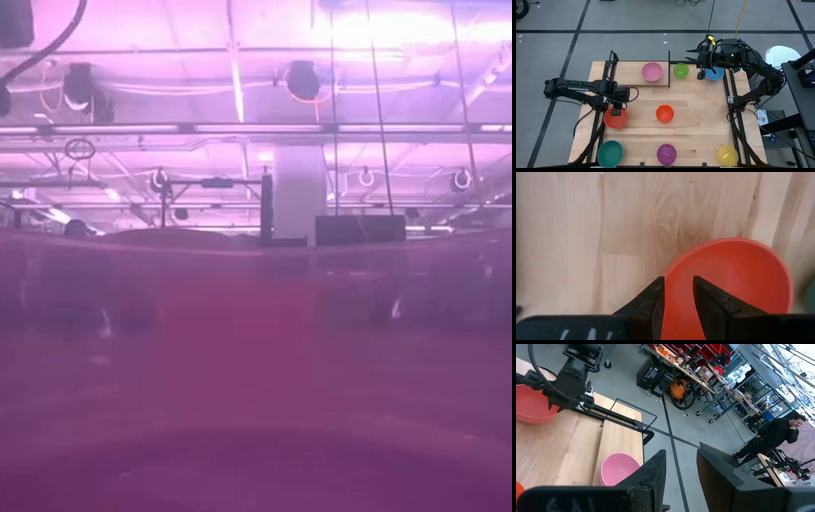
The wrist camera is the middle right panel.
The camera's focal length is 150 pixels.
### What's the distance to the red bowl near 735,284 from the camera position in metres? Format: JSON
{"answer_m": 0.210}

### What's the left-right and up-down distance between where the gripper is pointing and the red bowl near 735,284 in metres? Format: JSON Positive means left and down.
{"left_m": -0.086, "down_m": 0.051}

